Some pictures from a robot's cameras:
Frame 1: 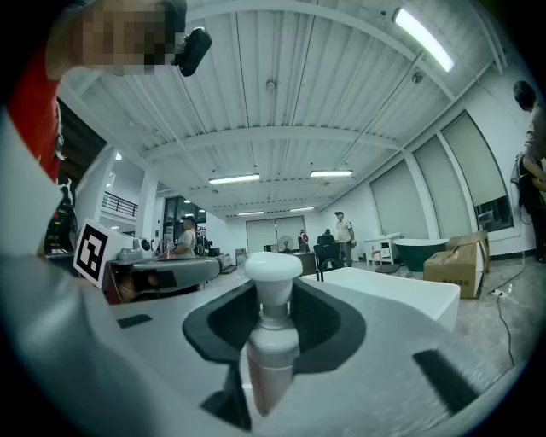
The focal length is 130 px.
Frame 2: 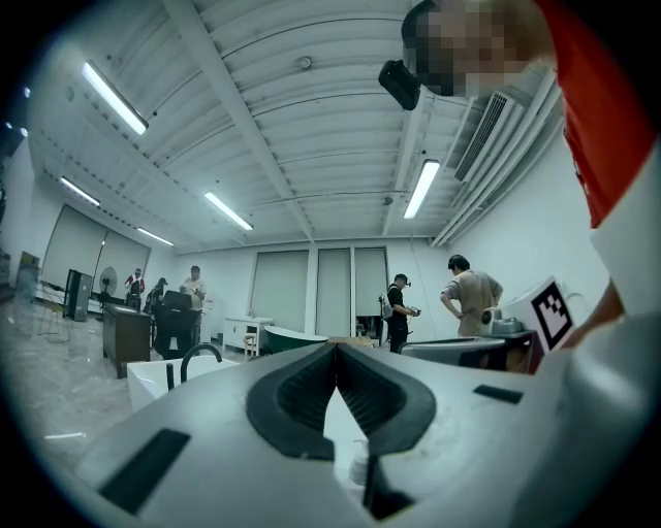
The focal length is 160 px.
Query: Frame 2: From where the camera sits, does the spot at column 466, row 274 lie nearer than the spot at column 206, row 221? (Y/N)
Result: Y
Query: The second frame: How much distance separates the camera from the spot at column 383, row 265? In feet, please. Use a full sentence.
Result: The depth of the spot at column 383, row 265 is 11.9 feet.
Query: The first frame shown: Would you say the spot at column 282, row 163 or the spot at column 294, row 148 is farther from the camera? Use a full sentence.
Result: For the spot at column 282, row 163 versus the spot at column 294, row 148, the deeper object is the spot at column 282, row 163.
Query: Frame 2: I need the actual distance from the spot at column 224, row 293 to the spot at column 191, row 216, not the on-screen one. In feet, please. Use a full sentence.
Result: The vector from the spot at column 224, row 293 to the spot at column 191, row 216 has a length of 7.3 feet.
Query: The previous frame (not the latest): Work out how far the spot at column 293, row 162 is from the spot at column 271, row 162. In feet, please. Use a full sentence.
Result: The vector from the spot at column 293, row 162 to the spot at column 271, row 162 has a length of 1.8 feet.
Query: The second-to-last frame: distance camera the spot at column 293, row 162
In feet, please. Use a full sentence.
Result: The spot at column 293, row 162 sits 10.1 feet from the camera.
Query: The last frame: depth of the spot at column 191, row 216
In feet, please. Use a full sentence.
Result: The spot at column 191, row 216 appears at a camera distance of 9.3 feet.
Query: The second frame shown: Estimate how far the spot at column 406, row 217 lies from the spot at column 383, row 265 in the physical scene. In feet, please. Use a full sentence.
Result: Taking depth into account, the spot at column 383, row 265 and the spot at column 406, row 217 are 4.5 feet apart.
